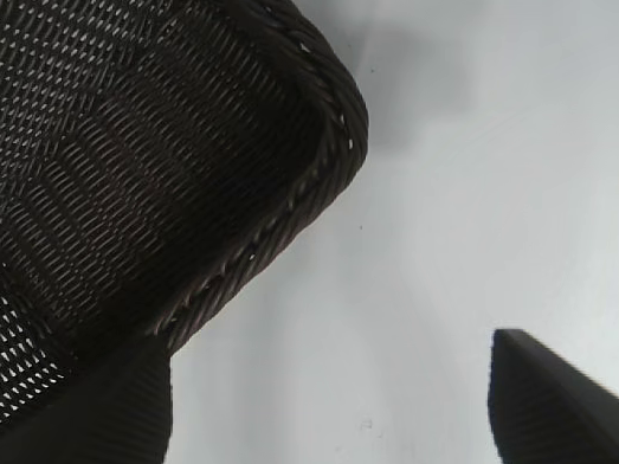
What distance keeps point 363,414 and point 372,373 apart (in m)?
0.023

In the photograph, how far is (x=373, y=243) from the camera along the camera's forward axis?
0.341 metres

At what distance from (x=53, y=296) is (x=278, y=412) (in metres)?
0.162

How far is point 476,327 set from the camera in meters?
0.326

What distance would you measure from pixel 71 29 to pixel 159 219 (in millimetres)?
117

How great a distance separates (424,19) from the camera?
33.5 cm

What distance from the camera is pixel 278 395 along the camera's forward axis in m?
0.352

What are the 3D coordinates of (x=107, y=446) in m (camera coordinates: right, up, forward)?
(-0.030, -0.032, 0.093)

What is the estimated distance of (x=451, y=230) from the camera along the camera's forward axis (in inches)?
13.00

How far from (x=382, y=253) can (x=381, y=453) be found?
0.110 meters

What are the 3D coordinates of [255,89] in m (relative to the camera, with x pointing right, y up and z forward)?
(-0.032, 0.083, 0.353)

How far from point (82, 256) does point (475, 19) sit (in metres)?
0.273

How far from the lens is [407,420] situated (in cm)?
33.4

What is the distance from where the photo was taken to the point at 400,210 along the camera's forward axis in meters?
0.337

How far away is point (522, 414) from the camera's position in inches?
4.16

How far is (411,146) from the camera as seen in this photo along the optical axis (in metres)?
0.336

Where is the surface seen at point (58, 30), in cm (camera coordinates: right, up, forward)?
(-13.6, 11.0, 33.3)

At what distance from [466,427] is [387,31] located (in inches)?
8.73
